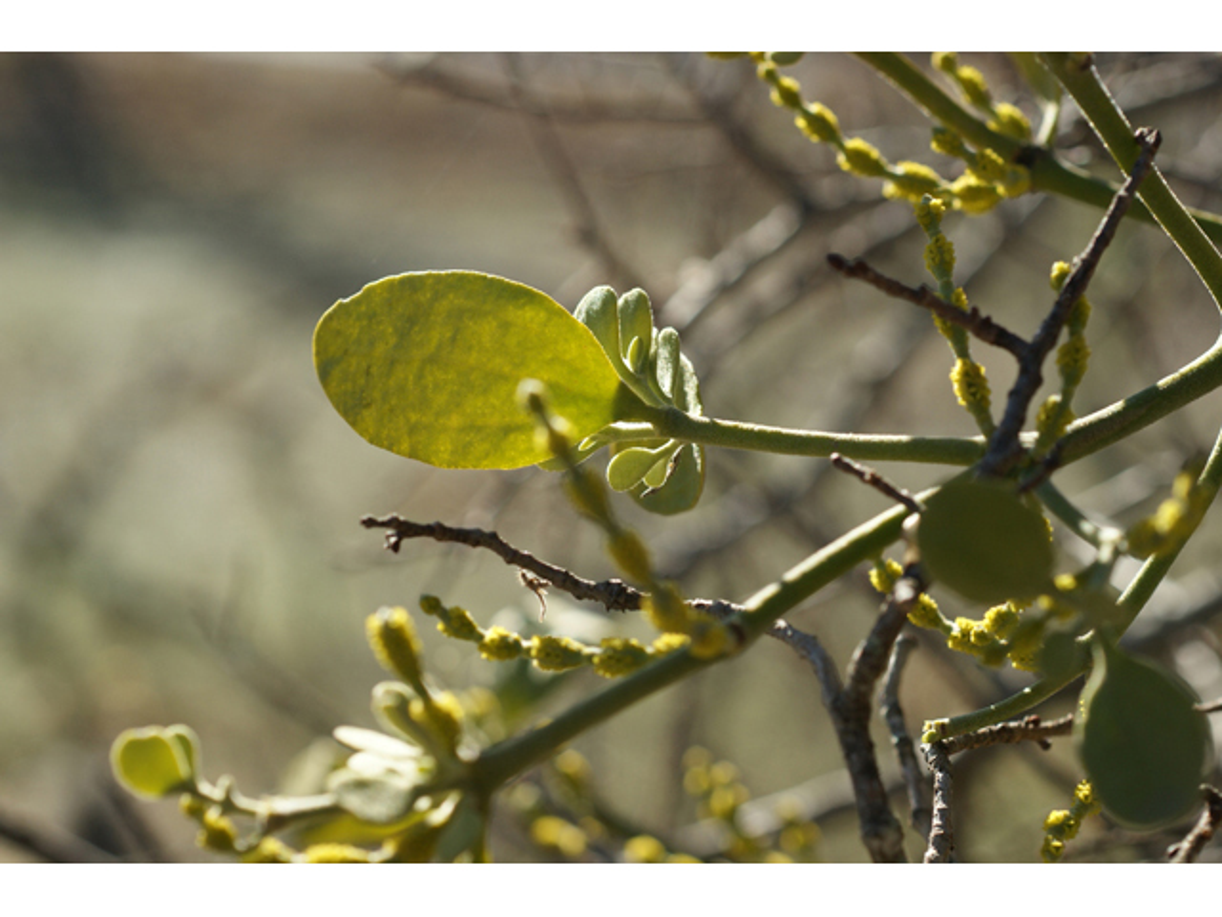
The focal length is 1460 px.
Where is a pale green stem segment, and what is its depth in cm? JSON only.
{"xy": [680, 660], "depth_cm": 13.5}
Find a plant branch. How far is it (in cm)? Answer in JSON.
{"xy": [1060, 312], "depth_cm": 14.6}
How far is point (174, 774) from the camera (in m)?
0.15
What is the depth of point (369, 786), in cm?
13.9
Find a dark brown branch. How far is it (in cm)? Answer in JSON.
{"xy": [533, 564], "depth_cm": 18.0}
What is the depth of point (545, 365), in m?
0.17
